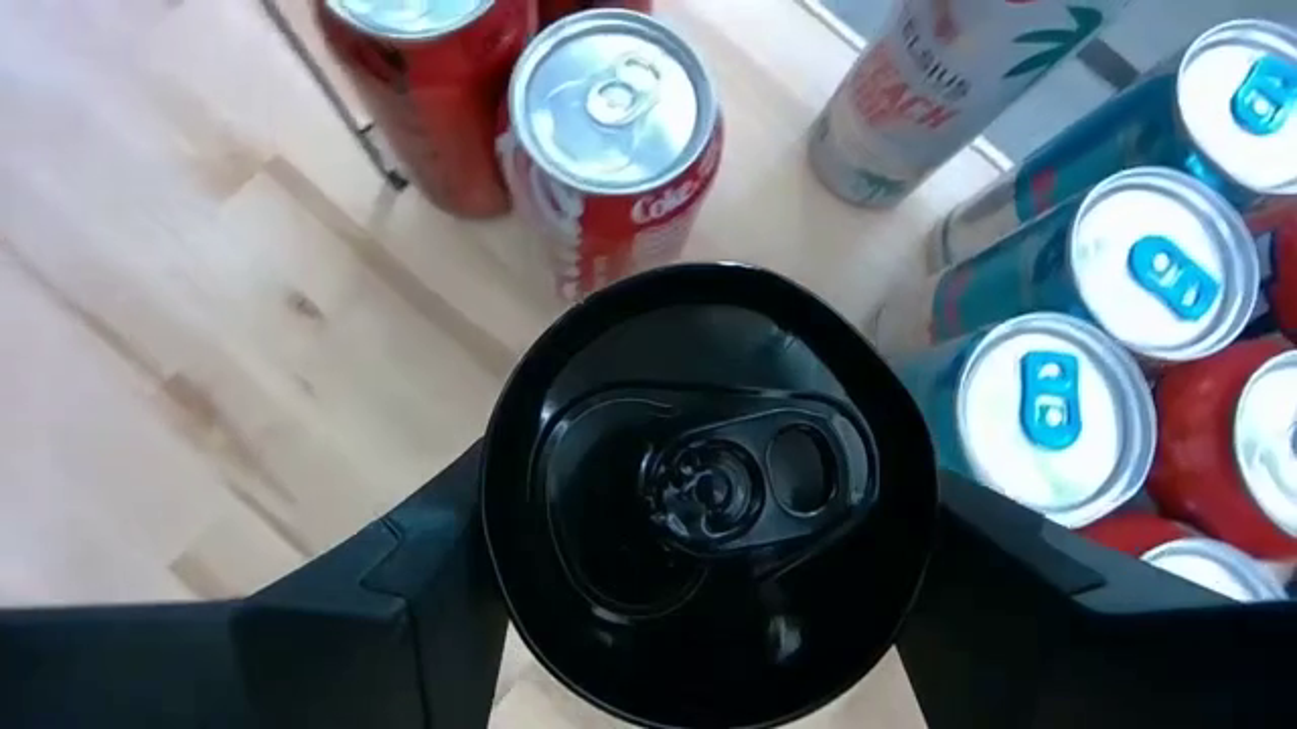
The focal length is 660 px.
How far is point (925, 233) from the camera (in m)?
0.312
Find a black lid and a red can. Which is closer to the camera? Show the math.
Black lid: at (710, 472), depth ≈ 7.9 cm
Red can: at (611, 140), depth ≈ 17.4 cm
Compare the depths: 7.9 < 17.4
Answer: black lid
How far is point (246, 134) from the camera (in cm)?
33.9
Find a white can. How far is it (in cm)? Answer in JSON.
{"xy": [965, 51], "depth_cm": 20.1}
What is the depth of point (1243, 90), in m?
0.181
